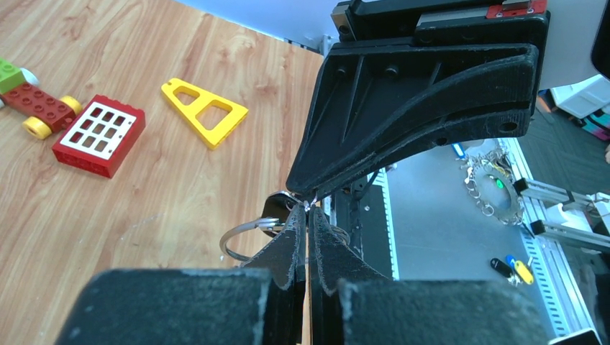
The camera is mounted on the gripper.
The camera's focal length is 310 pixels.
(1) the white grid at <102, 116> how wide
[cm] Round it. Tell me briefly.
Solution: About 6 centimetres.
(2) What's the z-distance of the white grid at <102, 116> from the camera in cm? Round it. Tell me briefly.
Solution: Its depth is about 40 centimetres.
